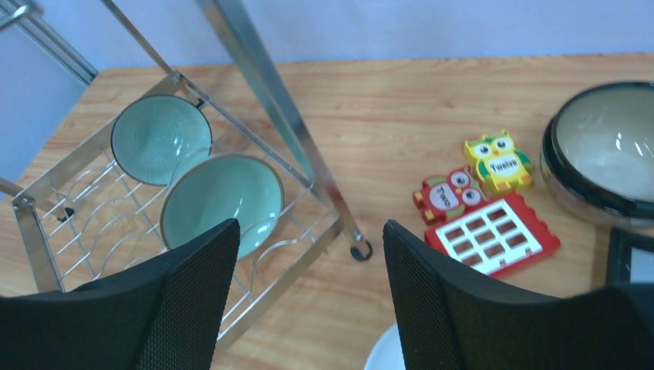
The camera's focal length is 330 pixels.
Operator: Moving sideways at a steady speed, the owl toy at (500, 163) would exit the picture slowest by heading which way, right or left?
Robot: left
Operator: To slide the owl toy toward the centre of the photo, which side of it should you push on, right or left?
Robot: right
